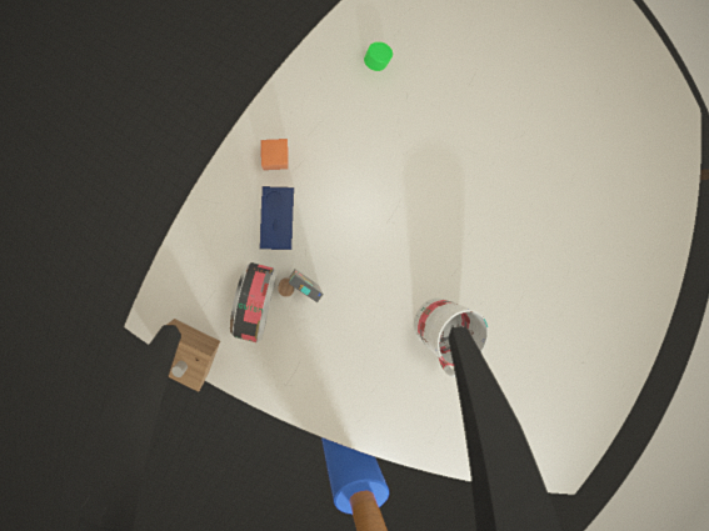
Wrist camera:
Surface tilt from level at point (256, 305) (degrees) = 11
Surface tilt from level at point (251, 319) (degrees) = 9
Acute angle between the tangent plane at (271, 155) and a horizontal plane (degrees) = 0
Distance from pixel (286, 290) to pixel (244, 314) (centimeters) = 7
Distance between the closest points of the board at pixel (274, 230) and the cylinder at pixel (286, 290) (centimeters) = 3
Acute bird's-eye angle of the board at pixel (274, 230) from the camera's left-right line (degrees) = 88
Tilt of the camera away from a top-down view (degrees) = 13
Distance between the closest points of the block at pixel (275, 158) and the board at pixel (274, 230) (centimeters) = 2
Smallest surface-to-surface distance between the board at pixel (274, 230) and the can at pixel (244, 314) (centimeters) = 2
